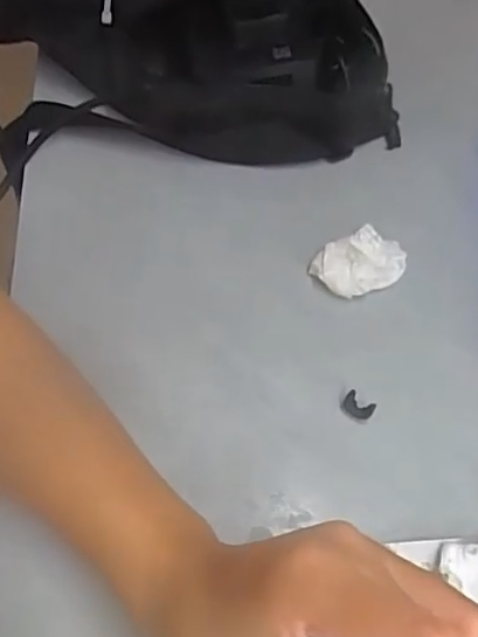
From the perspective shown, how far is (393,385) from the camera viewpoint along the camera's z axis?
13.75 inches

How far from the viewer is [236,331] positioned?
365mm

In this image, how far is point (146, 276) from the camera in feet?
1.27

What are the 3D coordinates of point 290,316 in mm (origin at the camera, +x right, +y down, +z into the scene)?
(29, -1, 372)

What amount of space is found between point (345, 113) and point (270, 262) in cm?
11.4

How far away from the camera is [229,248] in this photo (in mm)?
399

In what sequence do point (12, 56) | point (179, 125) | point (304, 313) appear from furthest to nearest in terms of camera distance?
point (12, 56) → point (179, 125) → point (304, 313)

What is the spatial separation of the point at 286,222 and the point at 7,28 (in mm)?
238

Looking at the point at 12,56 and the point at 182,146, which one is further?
the point at 12,56

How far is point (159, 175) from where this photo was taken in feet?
1.40

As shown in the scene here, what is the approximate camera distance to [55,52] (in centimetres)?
43.7

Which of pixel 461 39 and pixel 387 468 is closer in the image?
pixel 387 468

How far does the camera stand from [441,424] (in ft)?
1.12

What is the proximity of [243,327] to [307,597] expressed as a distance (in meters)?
0.20

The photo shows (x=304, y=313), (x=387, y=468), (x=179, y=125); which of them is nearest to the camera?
(x=387, y=468)

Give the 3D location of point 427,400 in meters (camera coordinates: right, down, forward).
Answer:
(0.099, 0.043, 0.348)

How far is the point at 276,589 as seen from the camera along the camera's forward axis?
18.9 centimetres

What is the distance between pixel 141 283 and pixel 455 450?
193 mm

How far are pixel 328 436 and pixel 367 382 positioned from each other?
39 millimetres

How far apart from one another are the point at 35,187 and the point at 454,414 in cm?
28.1

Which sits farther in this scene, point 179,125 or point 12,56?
point 12,56

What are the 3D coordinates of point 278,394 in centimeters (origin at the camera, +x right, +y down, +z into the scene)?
(2.1, 4.0, 34.3)

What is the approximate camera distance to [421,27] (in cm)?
56.4
